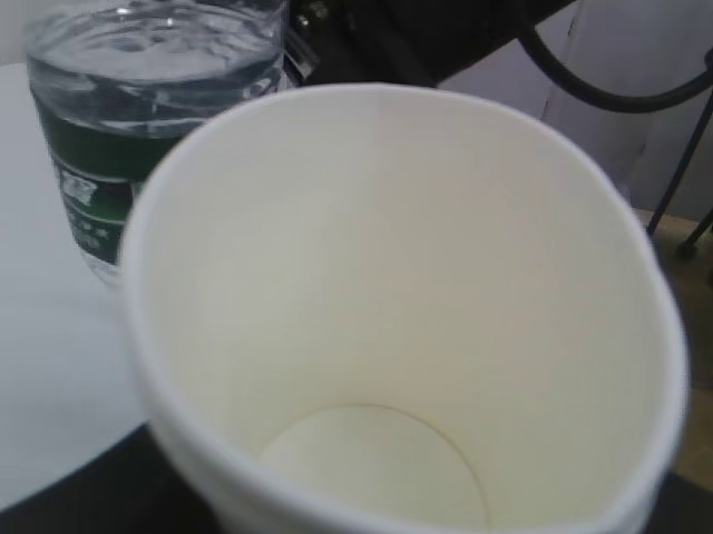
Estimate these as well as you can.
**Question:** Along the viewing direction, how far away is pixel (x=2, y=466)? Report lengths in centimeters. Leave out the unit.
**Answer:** 22.4

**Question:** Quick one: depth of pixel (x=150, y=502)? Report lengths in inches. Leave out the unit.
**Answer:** 2.6

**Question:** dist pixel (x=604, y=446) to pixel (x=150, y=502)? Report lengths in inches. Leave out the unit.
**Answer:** 2.3

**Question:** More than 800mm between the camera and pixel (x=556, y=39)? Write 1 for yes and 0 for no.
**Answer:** 1

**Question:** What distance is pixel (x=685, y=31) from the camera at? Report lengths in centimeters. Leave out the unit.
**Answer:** 160.4

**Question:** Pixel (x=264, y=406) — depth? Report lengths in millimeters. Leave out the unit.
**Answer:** 129

